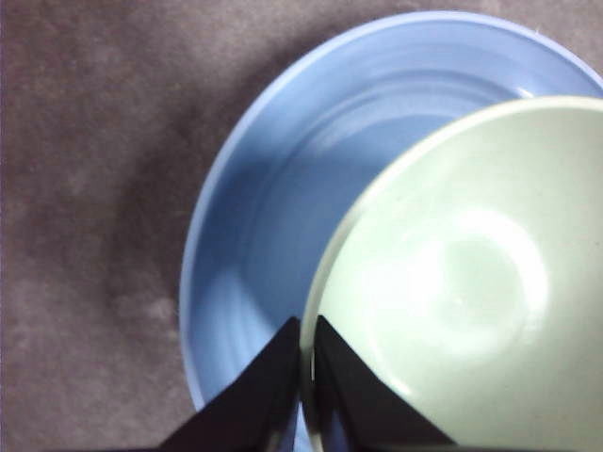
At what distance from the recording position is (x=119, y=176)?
151 millimetres

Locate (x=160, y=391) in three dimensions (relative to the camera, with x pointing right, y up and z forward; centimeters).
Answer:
(-5.3, -5.9, 15.3)

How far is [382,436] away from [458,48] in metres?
0.145

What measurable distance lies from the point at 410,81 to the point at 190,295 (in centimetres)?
11.4

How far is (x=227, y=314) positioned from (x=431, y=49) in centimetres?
12.2

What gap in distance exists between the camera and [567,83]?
0.175 meters

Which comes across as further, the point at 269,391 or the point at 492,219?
the point at 492,219

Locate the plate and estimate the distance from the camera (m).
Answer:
[254,235], 0.152 m

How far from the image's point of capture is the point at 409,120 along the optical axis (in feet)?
0.565

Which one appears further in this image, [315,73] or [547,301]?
[547,301]

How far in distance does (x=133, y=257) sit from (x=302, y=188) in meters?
0.066

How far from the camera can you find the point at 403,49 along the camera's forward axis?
157 mm

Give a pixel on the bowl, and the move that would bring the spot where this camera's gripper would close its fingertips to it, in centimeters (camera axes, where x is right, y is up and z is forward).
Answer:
(463, 291), offset (6.0, 0.4, 4.7)

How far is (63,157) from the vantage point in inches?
5.78

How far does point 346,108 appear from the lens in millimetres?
162

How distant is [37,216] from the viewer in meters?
0.145

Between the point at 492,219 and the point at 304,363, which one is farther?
the point at 492,219

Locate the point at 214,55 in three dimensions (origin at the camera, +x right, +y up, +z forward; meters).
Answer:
(-0.035, 0.064, 0.159)

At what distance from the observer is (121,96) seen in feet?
0.497
